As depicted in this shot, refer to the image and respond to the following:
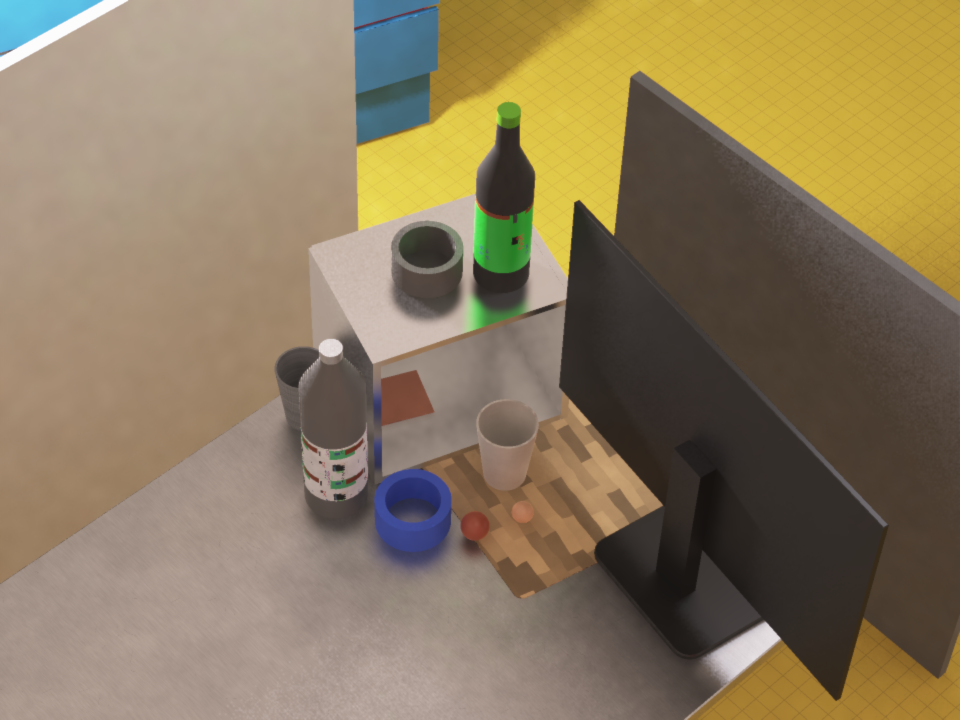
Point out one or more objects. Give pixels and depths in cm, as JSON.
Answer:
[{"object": "bottle", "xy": [334, 434], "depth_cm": 300.6}]

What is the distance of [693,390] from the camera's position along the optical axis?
9.292 ft

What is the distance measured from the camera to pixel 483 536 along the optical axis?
10.211ft

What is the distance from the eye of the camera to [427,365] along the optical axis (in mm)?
3310

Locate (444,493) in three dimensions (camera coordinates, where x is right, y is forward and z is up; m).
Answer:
(-0.048, 3.122, -0.181)

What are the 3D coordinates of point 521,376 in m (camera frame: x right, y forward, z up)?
(0.060, 3.302, -0.024)

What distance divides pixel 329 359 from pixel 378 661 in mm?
405

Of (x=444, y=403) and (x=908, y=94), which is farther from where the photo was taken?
(x=908, y=94)

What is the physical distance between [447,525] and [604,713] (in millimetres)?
346

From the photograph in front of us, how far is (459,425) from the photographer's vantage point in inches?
127.63

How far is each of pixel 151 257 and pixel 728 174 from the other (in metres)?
0.87

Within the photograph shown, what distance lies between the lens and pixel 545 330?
3.21 meters

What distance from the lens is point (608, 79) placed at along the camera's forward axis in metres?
4.60

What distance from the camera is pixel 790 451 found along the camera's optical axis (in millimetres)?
2687

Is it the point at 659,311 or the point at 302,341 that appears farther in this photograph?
the point at 302,341

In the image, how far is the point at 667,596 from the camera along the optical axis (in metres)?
3.07

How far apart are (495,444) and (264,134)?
685 mm

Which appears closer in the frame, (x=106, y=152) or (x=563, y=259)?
(x=106, y=152)
